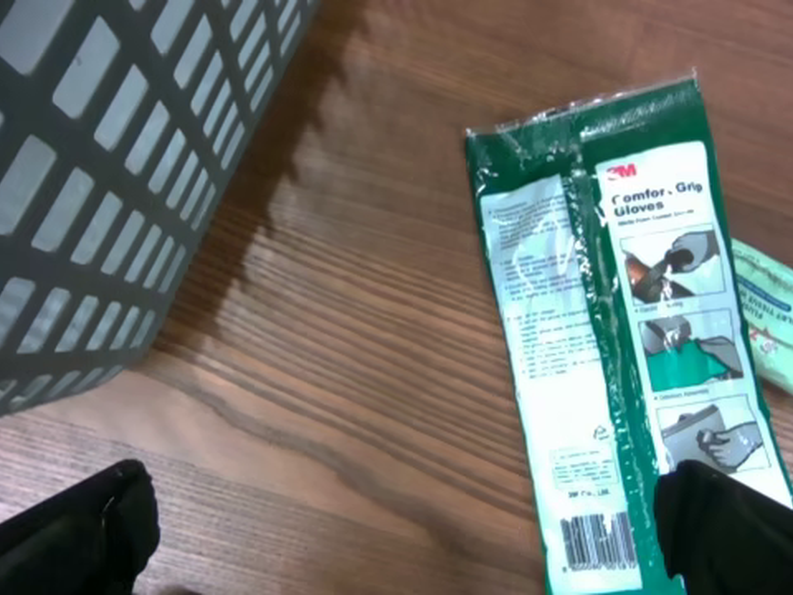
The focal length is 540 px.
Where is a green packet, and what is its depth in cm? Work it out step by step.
Location: (595, 174)
Edge pixels: (513, 374), (742, 322)
Size in pixels = sqrt((742 - 513)**2 + (374 - 322)**2) = 235 px
Physical size ~ 13.2 cm
Distance = focal length * physical size / size in pixels = 540 * 13.2 / 235 = 30.3 cm
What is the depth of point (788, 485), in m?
0.28
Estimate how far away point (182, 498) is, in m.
0.30
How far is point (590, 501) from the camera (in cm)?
31.1
